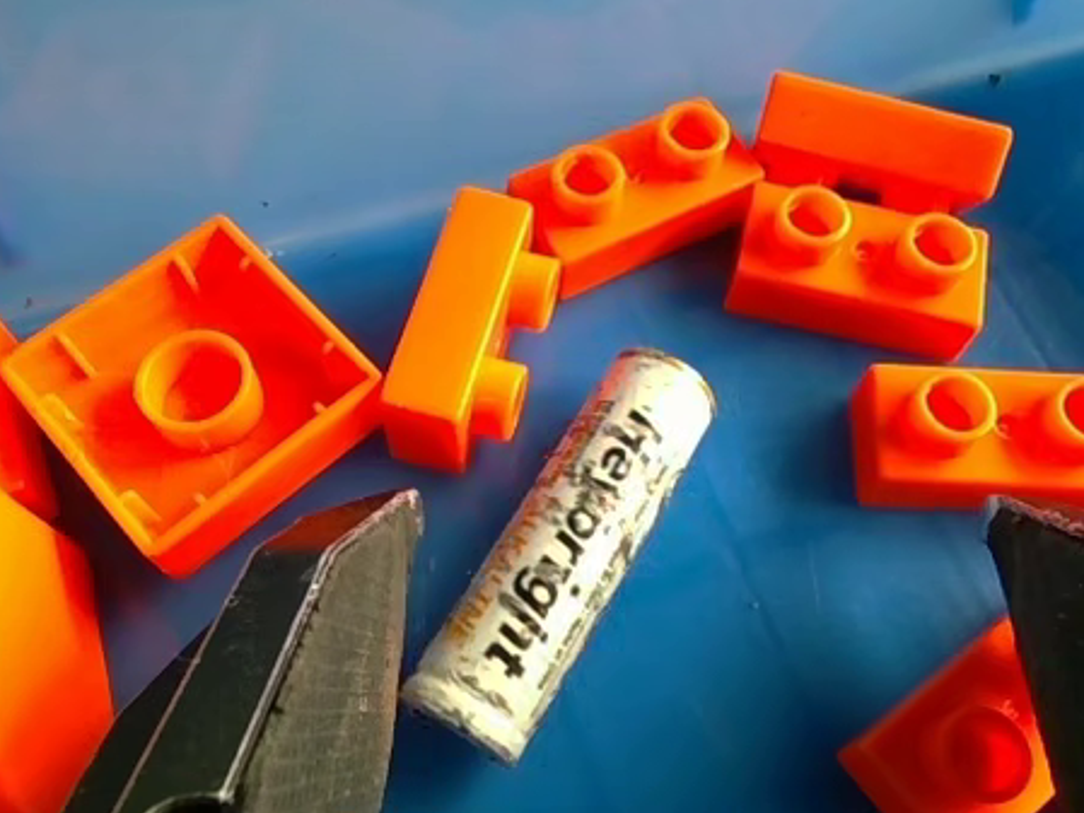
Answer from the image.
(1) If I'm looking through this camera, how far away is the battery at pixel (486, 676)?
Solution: It's 9.8cm away.
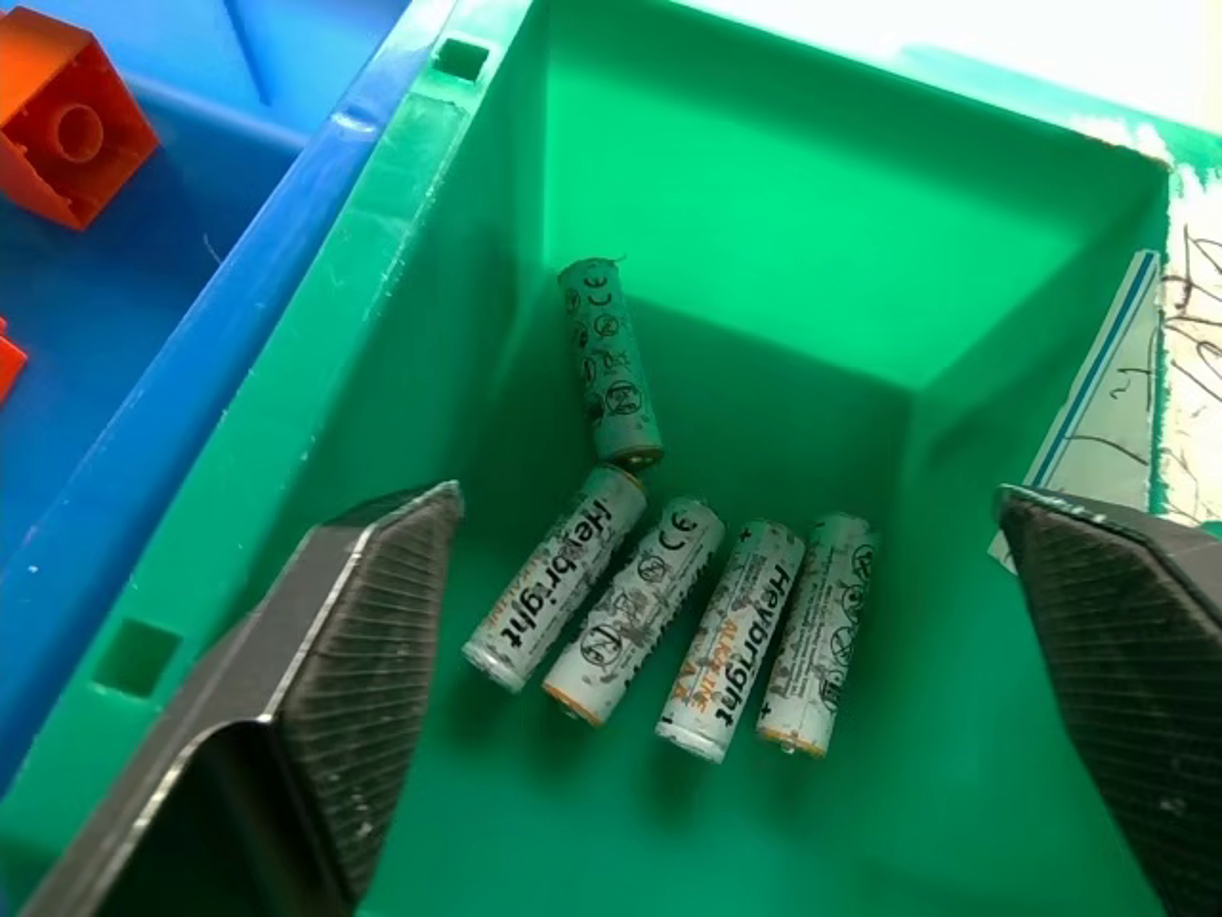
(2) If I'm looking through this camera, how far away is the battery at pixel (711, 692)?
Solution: It's 16.7cm away.
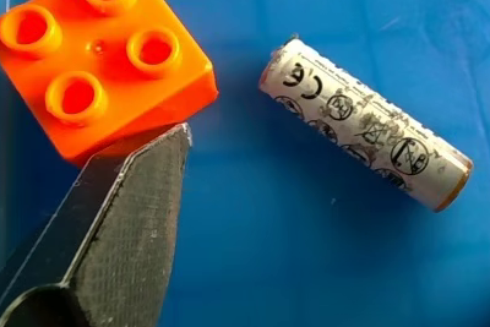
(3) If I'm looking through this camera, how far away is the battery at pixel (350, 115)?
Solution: It's 10.4cm away.
